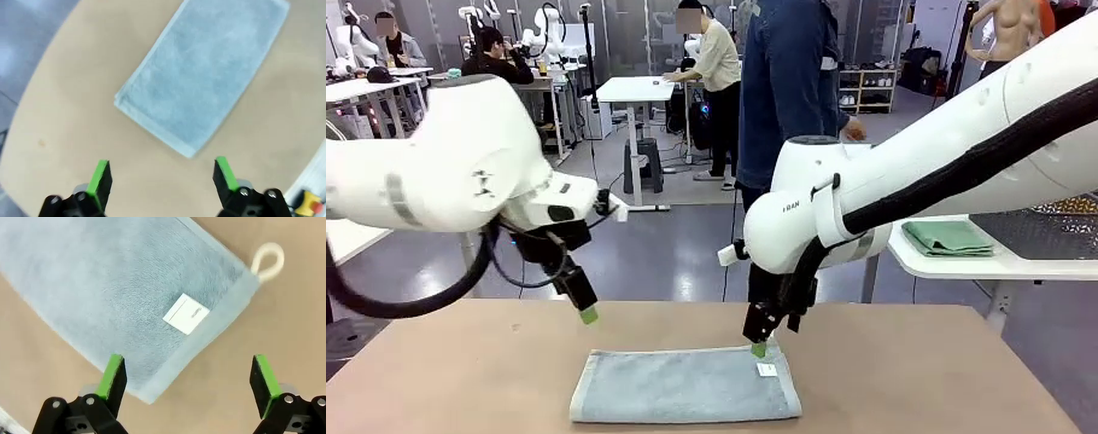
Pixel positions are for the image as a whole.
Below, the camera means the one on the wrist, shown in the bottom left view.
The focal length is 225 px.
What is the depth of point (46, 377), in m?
0.23
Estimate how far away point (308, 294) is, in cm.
21.0
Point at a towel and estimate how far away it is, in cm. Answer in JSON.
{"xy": [107, 260], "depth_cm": 19.6}
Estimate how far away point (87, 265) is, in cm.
19.6
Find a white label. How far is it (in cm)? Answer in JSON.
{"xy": [186, 313], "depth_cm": 21.1}
